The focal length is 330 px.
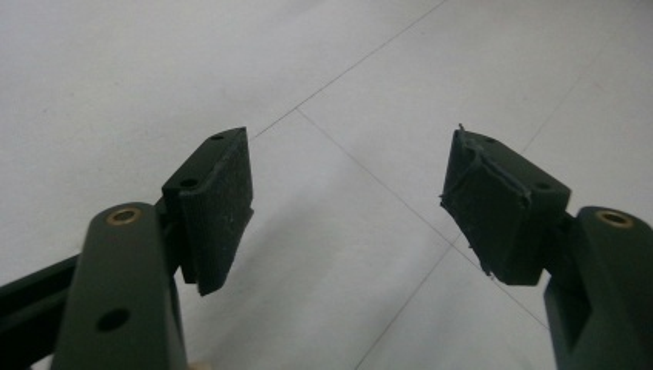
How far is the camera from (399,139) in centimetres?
18.5

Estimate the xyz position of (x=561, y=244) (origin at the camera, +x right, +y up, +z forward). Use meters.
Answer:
(0.053, -0.013, 0.074)

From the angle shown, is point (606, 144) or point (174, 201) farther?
point (606, 144)

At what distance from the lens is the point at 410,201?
6.56 inches

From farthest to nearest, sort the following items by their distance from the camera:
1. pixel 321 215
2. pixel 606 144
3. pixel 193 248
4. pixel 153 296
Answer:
pixel 606 144, pixel 321 215, pixel 193 248, pixel 153 296

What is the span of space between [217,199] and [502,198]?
0.070m

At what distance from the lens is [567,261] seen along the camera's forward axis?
0.071 m

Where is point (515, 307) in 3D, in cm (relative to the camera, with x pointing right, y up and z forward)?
(8.5, -5.5, 14.8)

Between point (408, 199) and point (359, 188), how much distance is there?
25 millimetres

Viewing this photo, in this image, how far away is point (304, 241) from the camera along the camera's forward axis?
0.148 m

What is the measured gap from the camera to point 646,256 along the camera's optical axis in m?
0.061

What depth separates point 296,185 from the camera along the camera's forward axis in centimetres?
16.1

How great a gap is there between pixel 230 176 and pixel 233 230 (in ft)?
0.050

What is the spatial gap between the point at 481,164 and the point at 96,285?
0.090 m

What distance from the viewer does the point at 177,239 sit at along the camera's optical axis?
7.7 centimetres

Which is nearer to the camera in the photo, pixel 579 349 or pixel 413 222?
pixel 579 349

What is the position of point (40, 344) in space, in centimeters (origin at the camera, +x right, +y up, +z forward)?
(-5.4, -3.1, 6.3)

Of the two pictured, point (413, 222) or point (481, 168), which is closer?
point (481, 168)

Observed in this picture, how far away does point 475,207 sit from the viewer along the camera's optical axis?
9.5 centimetres

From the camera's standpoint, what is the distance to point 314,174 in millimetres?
165

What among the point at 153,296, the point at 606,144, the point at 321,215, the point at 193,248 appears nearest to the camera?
the point at 153,296

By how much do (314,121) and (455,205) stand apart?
0.320 feet

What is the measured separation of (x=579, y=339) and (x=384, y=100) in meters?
0.155
